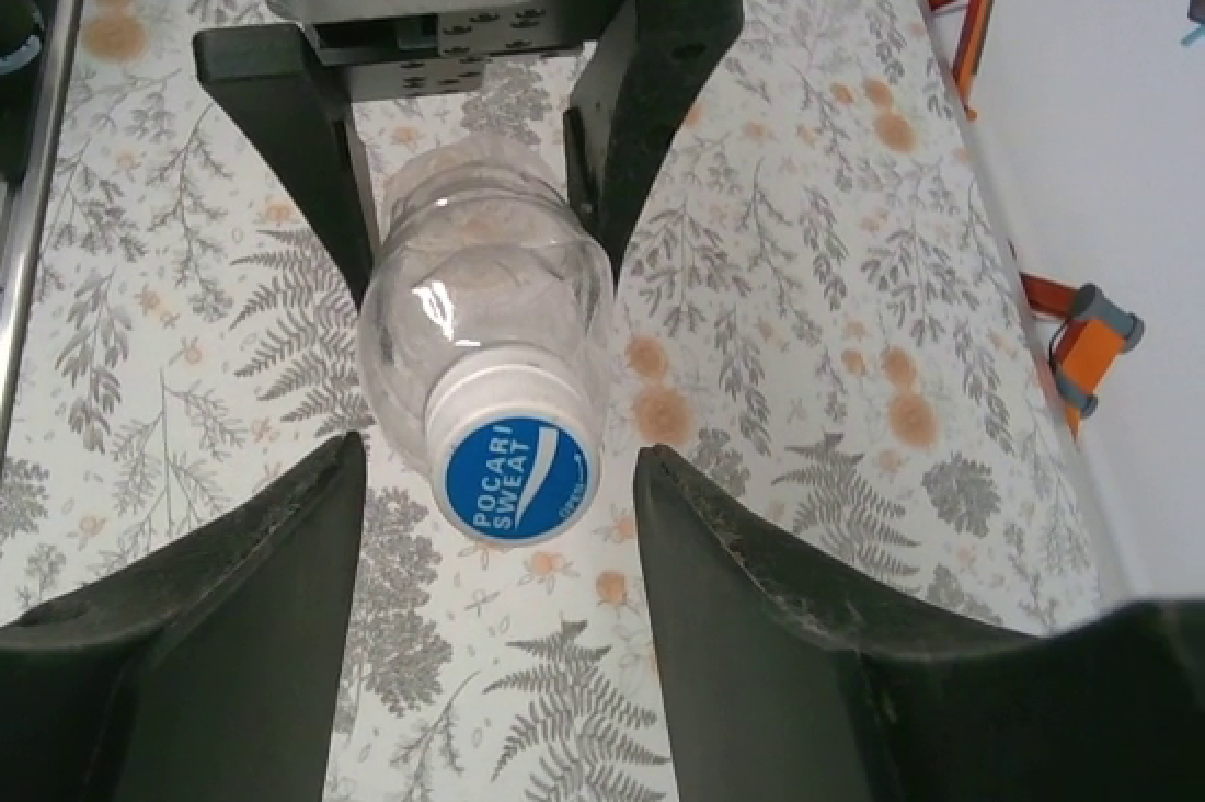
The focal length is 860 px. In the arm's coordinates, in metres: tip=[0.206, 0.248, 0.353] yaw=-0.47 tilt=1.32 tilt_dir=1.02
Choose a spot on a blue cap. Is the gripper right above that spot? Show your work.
Blue cap: pixel (509, 467)
Spot straight below the gripper: (498, 462)
Error right in the picture ≈ 0.001 m
Error up in the picture ≈ -0.002 m
Picture right, in the arm's axes = (cos(yaw), sin(yaw)) = (cos(-0.47), sin(-0.47)) = (0.892, -0.453)
Picture up, in the arm's axes = (-sin(yaw), cos(yaw)) = (0.453, 0.892)
Move = error right × picture right + error up × picture up = 0.001 × (0.892, -0.453) + (-0.002) × (0.453, 0.892) = (0.000, -0.002) m
Target = tip + move = (0.206, 0.248) + (0.000, -0.002) = (0.206, 0.246) m
Length of the move = √(0.000² + (-0.002)²) = 0.002 m
Lined up (within 0.02 m)? 0.002 < 0.02, so yes
